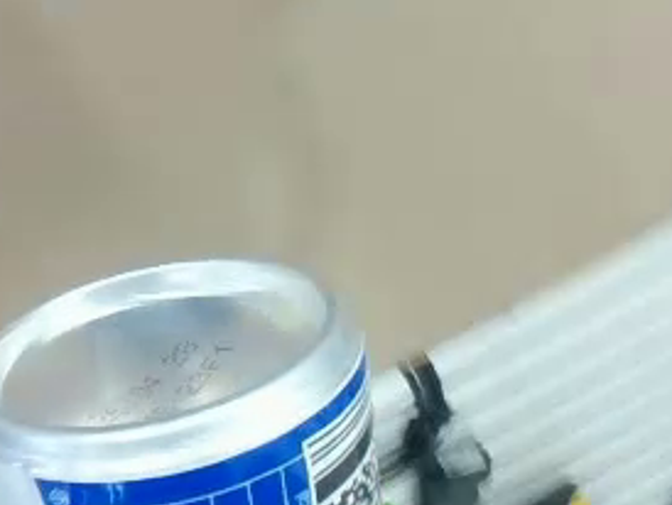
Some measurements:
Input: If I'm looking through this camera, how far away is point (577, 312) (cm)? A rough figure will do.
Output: About 65 cm.
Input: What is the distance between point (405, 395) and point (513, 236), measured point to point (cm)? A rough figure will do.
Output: Estimated: 23 cm.
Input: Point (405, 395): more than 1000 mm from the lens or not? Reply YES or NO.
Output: NO
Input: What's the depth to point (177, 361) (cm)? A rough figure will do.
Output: 10 cm from the camera.
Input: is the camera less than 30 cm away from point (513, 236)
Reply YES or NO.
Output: NO
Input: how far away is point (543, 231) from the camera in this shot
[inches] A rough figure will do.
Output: I'd estimate 18 in.
